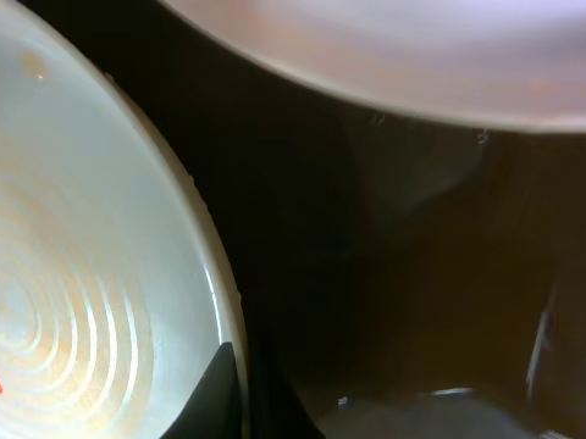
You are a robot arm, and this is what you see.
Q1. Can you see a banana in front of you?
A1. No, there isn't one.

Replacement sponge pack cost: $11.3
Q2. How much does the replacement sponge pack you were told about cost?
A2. $11.3

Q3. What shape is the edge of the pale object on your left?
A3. Its edge is a smooth, rounded curve.

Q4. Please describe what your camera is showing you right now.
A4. I see a pale, round-edged object with ring-shaped marks on the left and another pale, curved object at the top right. Between them is a dark brown, shiny area with some reflections. A dark, pointed shape sticks up from the bottom edge.

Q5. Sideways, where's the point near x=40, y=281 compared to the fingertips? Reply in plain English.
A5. That's 66mm left.

